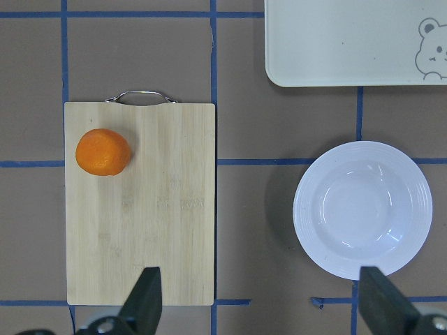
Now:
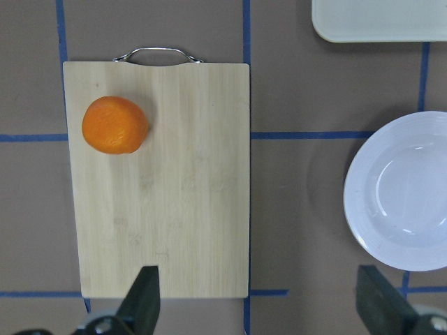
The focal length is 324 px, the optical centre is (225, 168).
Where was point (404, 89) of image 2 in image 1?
[342, 125]
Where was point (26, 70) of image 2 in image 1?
[34, 109]
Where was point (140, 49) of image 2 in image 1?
[127, 92]
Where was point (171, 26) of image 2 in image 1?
[152, 75]
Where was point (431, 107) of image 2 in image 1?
[367, 138]
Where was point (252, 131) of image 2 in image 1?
[217, 158]
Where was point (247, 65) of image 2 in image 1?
[213, 104]
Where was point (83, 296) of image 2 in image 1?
[69, 304]
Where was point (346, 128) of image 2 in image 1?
[296, 156]
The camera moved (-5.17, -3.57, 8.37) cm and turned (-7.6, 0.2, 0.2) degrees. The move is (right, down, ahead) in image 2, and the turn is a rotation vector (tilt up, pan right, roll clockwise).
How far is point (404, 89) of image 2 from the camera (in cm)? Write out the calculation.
In image 1: (342, 125)
Lens distortion: small
With the camera's turn undone = (342, 125) rotated by (7.6, -0.2, -0.2) degrees = (344, 80)
Parallax in x = 344 - 404 = -60 px
Pixels from centre = 344 - 225 = 119 px
Depth = (focal length × move right - pixels from centre × move ahead) / parallax = (324 × (-5.17) - 119 × 8.37) / (-60) = (-1675.08 - 996.03) / (-60) = -2671.11 / (-60) = 44.5 cm
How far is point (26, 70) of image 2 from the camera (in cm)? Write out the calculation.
In image 1: (34, 109)
Lens distortion: small
With the camera's turn undone = (34, 109) rotated by (7.6, -0.2, -0.2) degrees = (26, 64)
Parallax in y = 64 - 70 = -6 px, too small to triangulate
Estimated depth ≈ 43.0 cm
